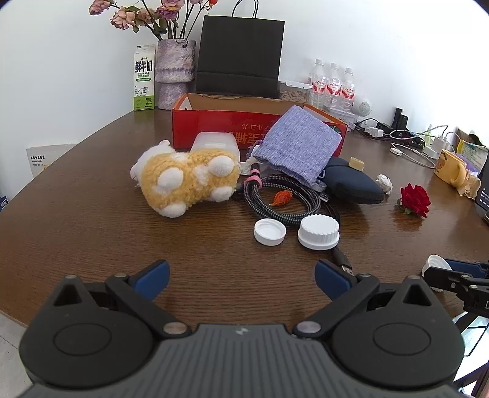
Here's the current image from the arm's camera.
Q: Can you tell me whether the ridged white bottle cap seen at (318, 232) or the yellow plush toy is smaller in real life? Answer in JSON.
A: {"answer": "ridged white bottle cap"}
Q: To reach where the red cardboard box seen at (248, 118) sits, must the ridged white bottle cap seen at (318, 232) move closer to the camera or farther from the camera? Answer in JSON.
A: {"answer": "farther"}
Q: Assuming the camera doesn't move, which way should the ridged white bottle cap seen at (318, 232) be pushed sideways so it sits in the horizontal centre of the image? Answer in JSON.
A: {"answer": "left"}
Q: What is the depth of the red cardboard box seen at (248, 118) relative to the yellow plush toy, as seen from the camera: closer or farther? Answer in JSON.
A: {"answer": "farther"}
